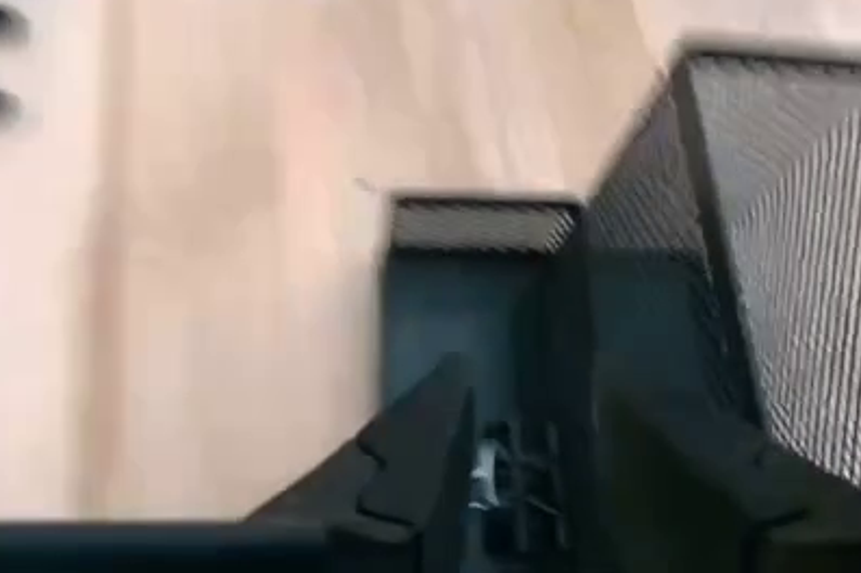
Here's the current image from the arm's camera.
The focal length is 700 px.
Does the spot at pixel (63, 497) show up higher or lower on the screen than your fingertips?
lower
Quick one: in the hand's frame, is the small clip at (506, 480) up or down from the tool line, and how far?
down 6.5 cm
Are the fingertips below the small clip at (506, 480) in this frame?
no
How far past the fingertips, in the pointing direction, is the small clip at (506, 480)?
around 5.8 cm
